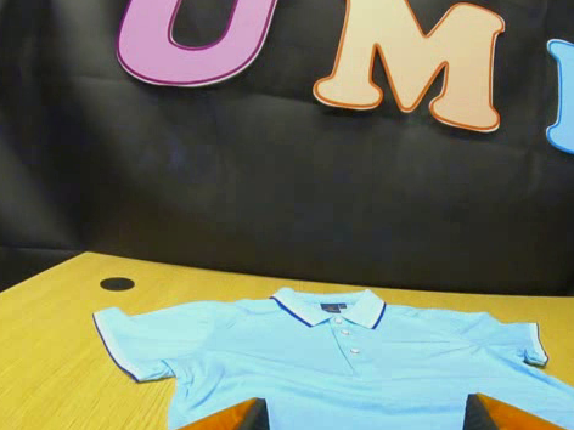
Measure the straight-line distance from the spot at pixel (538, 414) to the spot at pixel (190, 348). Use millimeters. About 352 mm.
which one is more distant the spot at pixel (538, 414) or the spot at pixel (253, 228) The spot at pixel (253, 228).
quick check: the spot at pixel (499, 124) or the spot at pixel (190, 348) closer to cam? The spot at pixel (190, 348).
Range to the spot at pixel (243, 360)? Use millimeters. About 367 mm.
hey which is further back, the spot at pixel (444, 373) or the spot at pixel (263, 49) The spot at pixel (263, 49).
